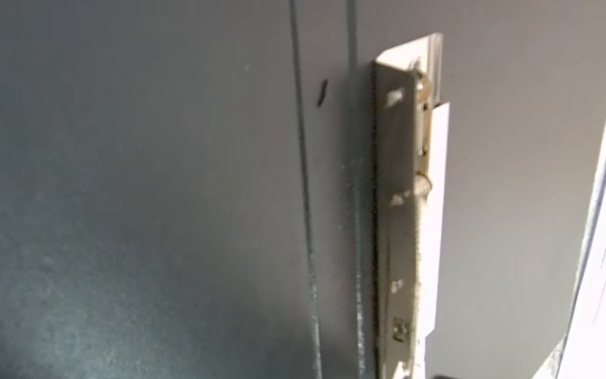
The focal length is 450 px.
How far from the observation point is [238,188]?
92 mm

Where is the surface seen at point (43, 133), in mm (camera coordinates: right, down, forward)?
(-37, -8, 60)

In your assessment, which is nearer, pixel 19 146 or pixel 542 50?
pixel 19 146

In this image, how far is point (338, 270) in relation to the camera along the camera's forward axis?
0.12 meters

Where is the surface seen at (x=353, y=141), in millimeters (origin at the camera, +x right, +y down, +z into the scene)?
(10, -10, 122)

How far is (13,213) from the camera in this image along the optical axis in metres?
0.06

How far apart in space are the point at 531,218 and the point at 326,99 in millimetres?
165

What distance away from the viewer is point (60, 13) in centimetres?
6.1

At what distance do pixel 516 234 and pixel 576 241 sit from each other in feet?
0.36

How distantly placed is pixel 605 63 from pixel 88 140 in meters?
0.28

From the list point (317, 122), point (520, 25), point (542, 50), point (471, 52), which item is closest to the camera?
point (317, 122)

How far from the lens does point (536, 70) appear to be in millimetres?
211

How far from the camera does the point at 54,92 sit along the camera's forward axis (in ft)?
0.20

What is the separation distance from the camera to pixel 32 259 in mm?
59

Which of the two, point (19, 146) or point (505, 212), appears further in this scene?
point (505, 212)

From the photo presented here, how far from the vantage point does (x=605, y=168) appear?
342 millimetres

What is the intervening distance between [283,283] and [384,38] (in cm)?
6.0

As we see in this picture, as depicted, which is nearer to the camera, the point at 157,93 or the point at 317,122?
the point at 157,93

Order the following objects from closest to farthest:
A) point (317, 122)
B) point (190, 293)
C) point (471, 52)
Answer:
point (190, 293) → point (317, 122) → point (471, 52)

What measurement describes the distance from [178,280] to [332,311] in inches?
2.18

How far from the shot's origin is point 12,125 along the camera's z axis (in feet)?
0.18

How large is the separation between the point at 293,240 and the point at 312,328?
25mm

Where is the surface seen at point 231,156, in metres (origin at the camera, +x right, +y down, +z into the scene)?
(-0.014, -0.006, 0.090)
